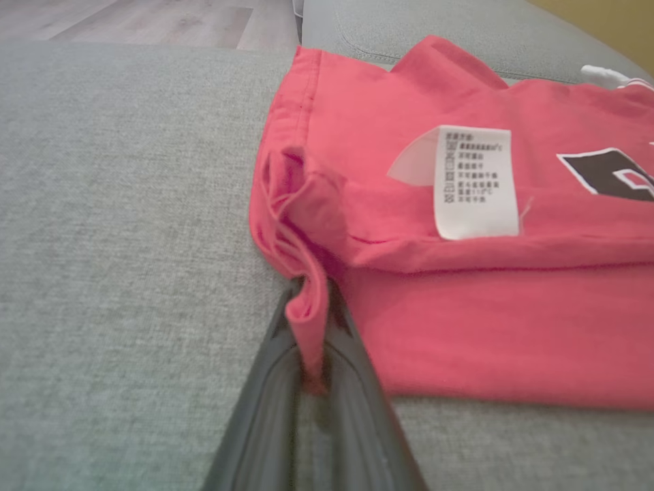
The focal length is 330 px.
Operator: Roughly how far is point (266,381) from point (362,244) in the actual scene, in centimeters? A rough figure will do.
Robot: That's roughly 5 cm.
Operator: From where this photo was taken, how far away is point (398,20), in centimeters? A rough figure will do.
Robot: Point (398,20) sits about 49 cm away.
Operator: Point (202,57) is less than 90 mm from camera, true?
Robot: no
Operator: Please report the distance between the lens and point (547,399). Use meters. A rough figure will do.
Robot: It's 0.09 m away.
